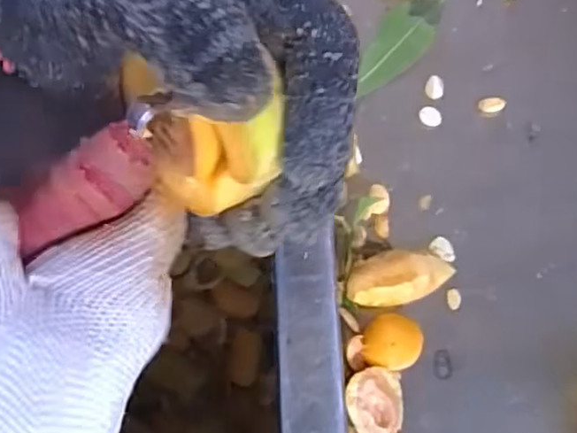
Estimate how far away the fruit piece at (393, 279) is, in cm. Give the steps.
Edges: (346, 297), (449, 263)
True size ≈ 5.4 cm
Apparent size = √((449 - 346)² + (297 - 263)²) = 108 px
Focal length ≈ 630 px
Distance = focal length × true size / apparent size = 630 × 5.4 / 108 = 31.5 cm
